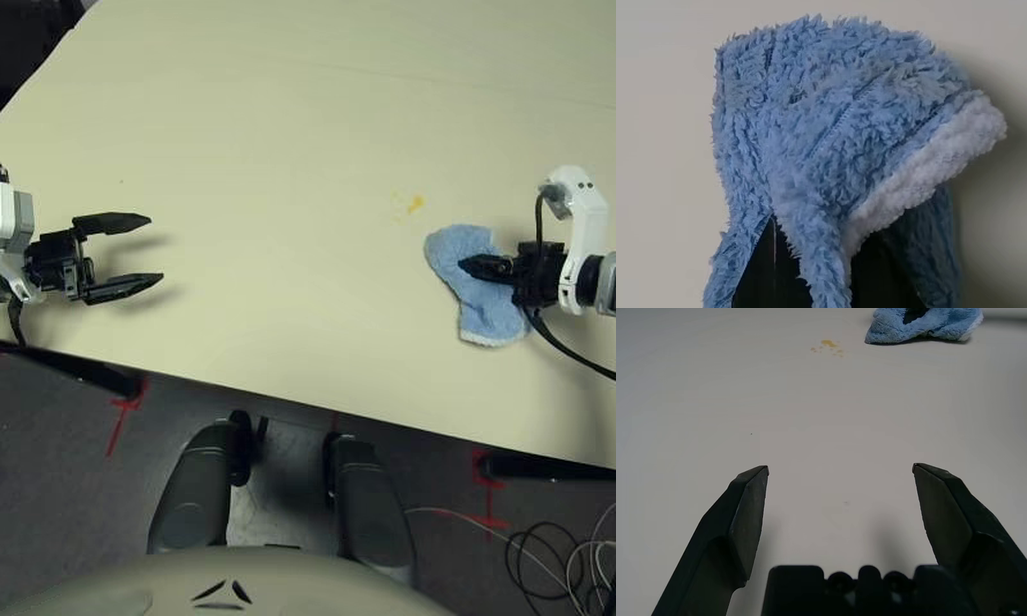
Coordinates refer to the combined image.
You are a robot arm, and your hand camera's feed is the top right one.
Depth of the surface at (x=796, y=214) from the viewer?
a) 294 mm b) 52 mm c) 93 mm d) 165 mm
c

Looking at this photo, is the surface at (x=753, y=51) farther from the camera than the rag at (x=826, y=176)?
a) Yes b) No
a

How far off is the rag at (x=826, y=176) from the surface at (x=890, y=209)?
16 mm

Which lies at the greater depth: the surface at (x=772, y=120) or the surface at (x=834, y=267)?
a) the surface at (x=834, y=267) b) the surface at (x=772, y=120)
b

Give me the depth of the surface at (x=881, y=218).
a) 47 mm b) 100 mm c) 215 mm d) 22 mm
b

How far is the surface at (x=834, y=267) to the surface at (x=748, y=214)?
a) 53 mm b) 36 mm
b

